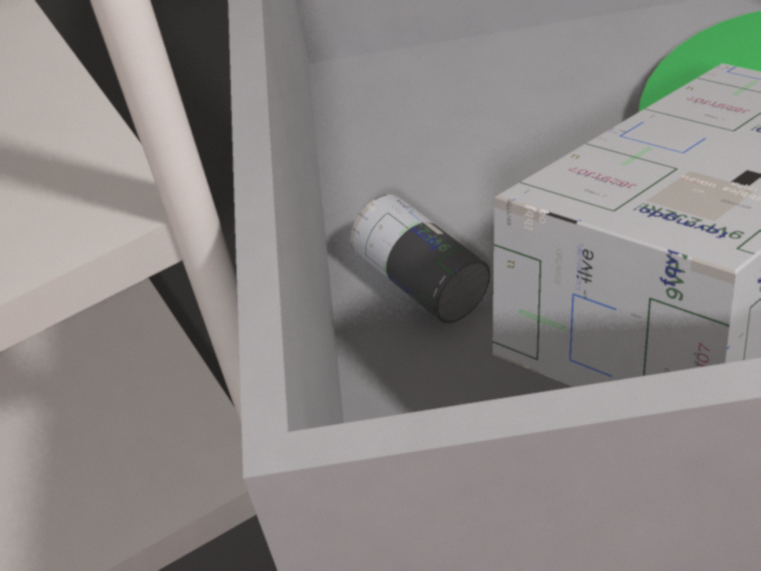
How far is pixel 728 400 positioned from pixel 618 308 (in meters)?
0.104

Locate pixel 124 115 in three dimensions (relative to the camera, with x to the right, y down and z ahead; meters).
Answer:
(-0.143, -0.095, 0.719)

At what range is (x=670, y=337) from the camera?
426 millimetres

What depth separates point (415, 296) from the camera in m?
0.575

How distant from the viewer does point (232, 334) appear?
1.466ft

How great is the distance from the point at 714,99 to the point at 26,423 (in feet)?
1.056

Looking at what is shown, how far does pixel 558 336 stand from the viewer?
459 millimetres

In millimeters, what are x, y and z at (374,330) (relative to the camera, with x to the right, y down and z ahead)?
(-3, 21, 585)

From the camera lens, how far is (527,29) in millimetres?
717

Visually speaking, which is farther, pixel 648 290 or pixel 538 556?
pixel 648 290

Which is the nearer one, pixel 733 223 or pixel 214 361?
pixel 733 223

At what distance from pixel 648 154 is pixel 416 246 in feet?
0.425

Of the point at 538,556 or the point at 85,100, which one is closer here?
the point at 538,556

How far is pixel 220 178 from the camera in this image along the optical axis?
2.212 feet

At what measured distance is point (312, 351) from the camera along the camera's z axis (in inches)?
18.02

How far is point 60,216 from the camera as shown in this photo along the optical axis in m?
0.419

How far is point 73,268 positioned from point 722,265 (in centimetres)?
20.3

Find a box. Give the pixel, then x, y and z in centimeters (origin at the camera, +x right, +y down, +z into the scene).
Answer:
[639,243], at (8.4, -1.4, 41.9)
